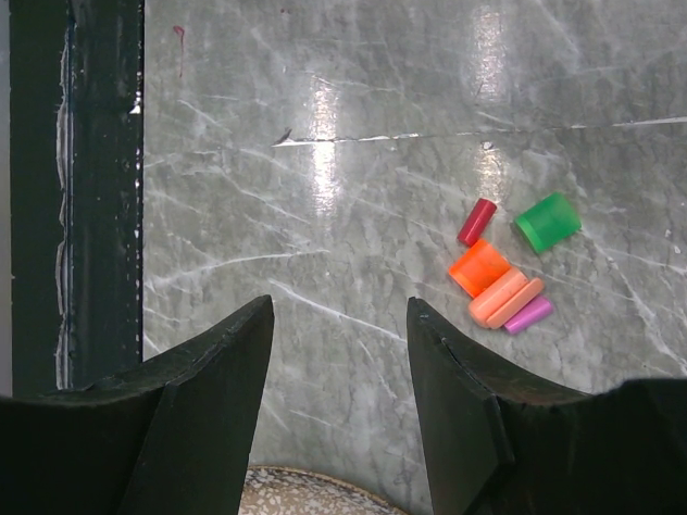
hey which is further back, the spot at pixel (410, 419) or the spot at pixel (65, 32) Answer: the spot at pixel (65, 32)
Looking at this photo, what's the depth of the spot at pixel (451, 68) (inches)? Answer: 11.1 inches
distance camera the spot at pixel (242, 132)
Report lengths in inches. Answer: 12.4 inches
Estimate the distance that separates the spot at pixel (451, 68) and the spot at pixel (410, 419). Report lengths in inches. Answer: 9.3 inches
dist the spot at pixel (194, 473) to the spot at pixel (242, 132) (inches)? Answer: 10.7 inches
